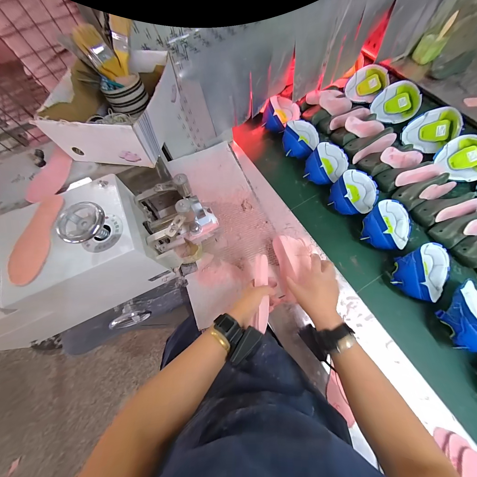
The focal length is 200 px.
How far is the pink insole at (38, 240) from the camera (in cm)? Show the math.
Edge pixels: (59, 195), (14, 284)
Physical span ≈ 16.5 cm
Apparent span = √((59 − 14)² + (284 − 195)²) = 100 px
Distance from the camera = focal length × physical span / apparent span = 200 × 16.5 / 100 = 33.0 cm
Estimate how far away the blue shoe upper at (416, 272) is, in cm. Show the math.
Edge pixels: (431, 242), (431, 302)
Physical span ≈ 15.5 cm
Apparent span = 302 − 242 = 60 px
Distance from the camera = focal length × physical span / apparent span = 200 × 15.5 / 60 = 51.7 cm
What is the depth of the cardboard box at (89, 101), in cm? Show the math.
Edge pixels: (34, 117), (177, 117)
Physical span ≈ 28.2 cm
Apparent span = 177 − 34 = 143 px
Distance from the camera = focal length × physical span / apparent span = 200 × 28.2 / 143 = 39.4 cm
